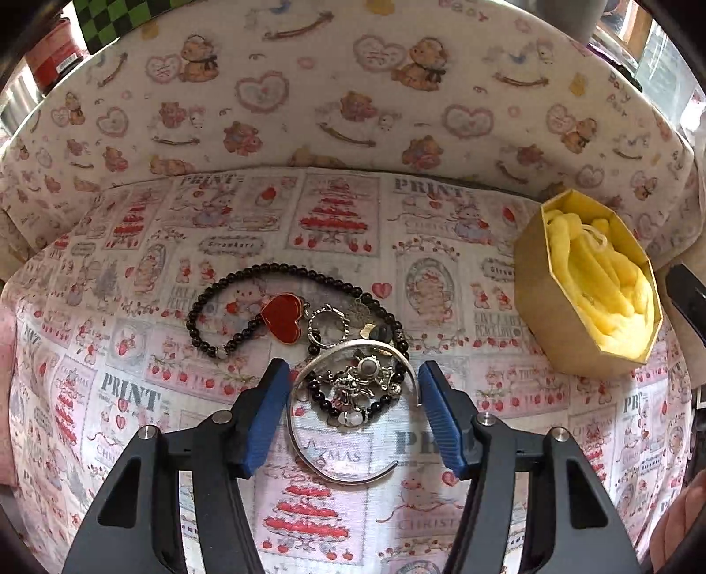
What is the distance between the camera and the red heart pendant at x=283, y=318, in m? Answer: ~0.125 m
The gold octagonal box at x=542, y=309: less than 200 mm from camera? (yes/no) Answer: yes
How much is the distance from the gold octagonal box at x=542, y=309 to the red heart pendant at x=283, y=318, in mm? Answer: ~136 mm
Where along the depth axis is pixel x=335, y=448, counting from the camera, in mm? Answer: ~109 mm
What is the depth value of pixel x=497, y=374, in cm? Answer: ~12.3 cm
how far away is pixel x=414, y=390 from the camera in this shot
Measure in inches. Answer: ~4.8 in
